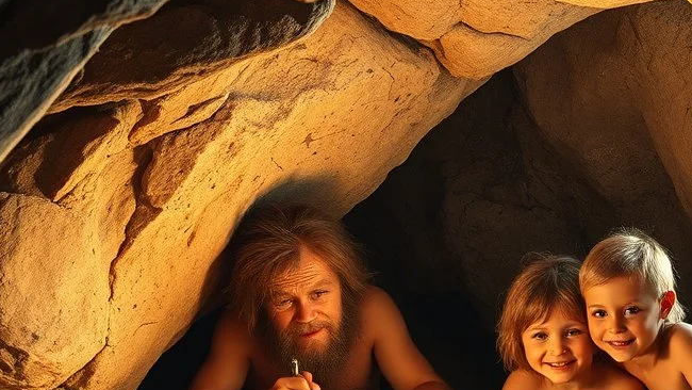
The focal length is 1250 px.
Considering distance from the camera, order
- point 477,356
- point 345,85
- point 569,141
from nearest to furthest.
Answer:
1. point 345,85
2. point 569,141
3. point 477,356

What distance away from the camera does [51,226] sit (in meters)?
3.82

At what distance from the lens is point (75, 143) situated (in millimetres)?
3744

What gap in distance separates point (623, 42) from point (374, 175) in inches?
46.1

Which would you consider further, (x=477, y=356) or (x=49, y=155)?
(x=477, y=356)

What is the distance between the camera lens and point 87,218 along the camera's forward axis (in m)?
3.94

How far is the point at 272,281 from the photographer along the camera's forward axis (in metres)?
4.99

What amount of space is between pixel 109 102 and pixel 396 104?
52.4 inches

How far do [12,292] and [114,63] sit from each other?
0.83m

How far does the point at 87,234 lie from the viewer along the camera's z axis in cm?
396

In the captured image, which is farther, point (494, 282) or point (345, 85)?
point (494, 282)

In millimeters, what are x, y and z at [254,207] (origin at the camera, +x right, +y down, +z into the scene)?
(-365, 51, 5078)

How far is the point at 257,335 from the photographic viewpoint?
5.29m

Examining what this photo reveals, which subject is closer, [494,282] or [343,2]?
[343,2]

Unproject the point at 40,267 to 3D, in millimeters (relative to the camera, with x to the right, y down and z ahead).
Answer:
(-922, 223, 3848)

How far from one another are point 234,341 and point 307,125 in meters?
1.20

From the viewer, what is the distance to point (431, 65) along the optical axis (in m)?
4.66

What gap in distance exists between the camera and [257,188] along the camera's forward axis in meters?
4.69

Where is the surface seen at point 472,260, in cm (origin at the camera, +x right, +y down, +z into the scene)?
(62, 32, 612)

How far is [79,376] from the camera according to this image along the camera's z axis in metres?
4.35

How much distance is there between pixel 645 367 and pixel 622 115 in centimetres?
120

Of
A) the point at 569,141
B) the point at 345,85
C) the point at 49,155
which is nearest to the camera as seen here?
the point at 49,155

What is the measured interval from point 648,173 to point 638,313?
113cm
